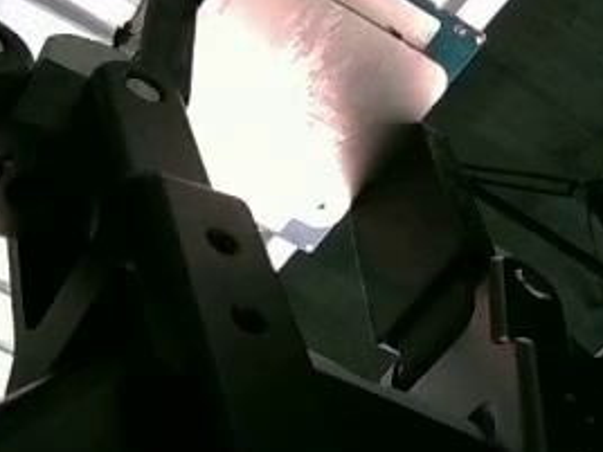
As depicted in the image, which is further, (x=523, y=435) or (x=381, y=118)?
(x=381, y=118)

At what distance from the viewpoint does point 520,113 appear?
1.360 m

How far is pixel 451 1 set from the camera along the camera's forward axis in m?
0.377

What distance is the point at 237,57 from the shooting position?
0.144 meters

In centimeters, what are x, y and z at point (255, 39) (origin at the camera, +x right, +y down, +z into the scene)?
(-0.7, -3.0, 14.2)

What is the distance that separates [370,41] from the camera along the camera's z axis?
14.5 cm

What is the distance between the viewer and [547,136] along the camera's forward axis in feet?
4.560

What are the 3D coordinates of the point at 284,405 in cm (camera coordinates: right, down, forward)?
(-0.1, 1.5, 7.5)

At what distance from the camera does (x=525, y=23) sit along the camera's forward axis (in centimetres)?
126.9

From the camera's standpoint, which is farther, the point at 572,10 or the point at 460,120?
the point at 460,120

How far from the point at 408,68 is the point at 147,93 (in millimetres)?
53

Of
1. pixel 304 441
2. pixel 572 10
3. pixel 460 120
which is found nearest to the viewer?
pixel 304 441

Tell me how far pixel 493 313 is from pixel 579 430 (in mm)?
24

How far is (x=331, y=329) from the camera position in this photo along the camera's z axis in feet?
5.255

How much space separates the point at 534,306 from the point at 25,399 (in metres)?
0.069

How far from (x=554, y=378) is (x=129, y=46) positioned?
0.248ft

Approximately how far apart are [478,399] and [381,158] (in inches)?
2.38

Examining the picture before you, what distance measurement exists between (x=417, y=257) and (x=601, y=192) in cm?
123.2

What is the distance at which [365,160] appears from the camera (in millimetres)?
159

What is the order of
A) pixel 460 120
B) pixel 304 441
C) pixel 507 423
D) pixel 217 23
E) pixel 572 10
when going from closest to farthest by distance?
pixel 304 441 < pixel 507 423 < pixel 217 23 < pixel 572 10 < pixel 460 120

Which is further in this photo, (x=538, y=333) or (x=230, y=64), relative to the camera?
(x=230, y=64)

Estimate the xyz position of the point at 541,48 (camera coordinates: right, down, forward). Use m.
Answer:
(0.343, -0.257, 1.295)

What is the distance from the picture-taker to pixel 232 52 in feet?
0.470
